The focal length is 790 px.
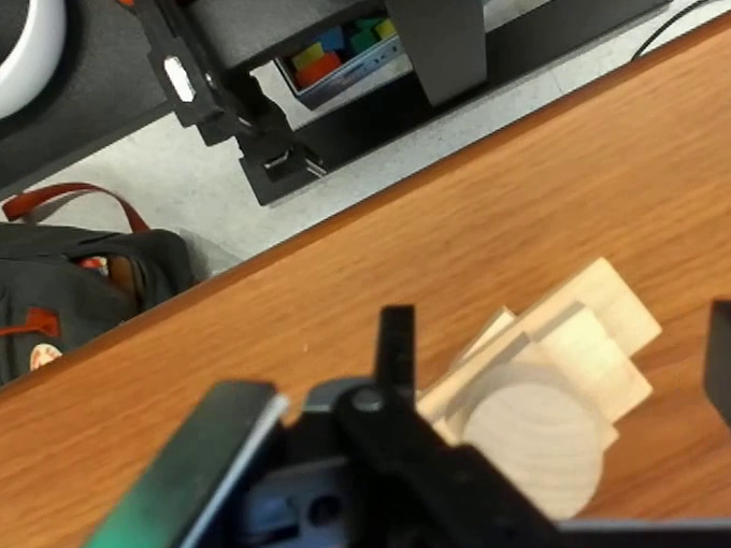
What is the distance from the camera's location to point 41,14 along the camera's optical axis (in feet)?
1.121

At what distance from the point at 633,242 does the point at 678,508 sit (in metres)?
0.105

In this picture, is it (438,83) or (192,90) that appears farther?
(438,83)

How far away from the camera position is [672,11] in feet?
3.317

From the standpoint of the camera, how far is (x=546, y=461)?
18.3cm

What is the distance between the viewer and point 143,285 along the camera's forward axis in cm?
99.3

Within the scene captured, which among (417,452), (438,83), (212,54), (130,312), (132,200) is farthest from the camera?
(132,200)

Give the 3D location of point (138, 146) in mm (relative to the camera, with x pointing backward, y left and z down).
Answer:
(-1144, 317, -180)

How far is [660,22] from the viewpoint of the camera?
1.015m

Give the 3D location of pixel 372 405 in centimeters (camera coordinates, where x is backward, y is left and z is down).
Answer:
(-11.5, -0.1, 1.9)

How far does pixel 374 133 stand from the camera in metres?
1.063

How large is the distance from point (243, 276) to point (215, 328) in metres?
0.023

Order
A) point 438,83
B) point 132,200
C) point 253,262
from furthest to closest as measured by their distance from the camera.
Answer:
point 132,200 → point 438,83 → point 253,262

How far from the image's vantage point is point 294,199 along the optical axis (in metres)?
1.107

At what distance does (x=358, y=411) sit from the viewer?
0.114m

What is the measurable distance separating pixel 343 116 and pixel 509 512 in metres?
1.015

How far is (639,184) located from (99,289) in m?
0.786

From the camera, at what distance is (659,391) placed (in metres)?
0.296

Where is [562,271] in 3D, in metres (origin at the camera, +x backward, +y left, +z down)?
(-0.300, -0.076, -0.001)

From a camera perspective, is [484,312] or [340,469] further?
[484,312]

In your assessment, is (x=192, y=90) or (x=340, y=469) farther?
(x=192, y=90)

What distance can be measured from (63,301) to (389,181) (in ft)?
1.420

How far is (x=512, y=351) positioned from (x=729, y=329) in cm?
7.9
